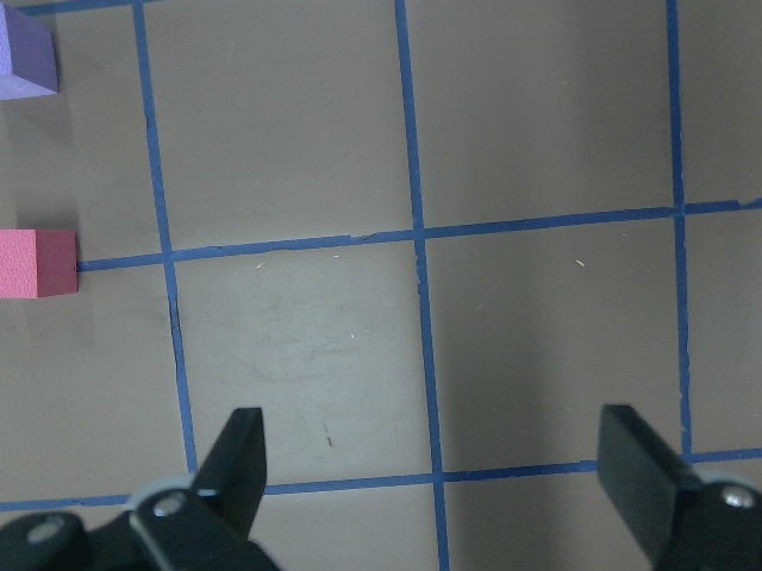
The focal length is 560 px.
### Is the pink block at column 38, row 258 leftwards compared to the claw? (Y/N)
Y

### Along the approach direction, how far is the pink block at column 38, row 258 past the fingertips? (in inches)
12.4 inches

